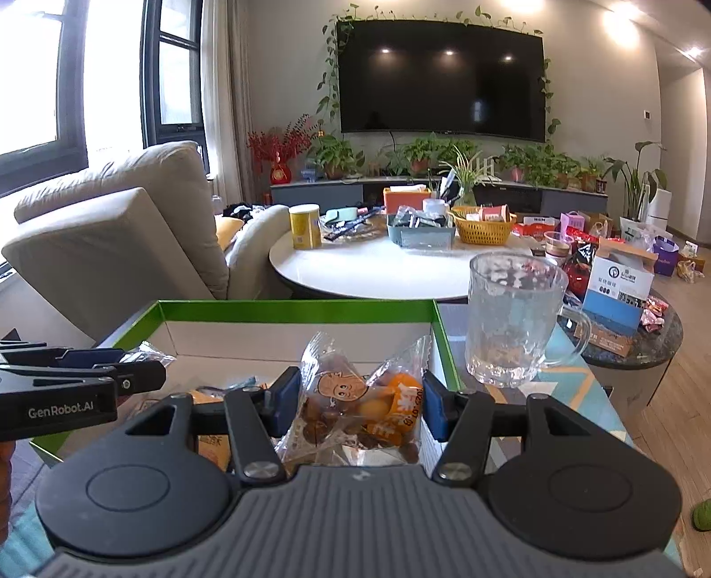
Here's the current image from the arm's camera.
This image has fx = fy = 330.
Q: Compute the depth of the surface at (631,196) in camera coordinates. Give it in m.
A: Roughly 2.040 metres from the viewpoint.
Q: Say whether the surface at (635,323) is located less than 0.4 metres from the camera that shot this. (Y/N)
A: N
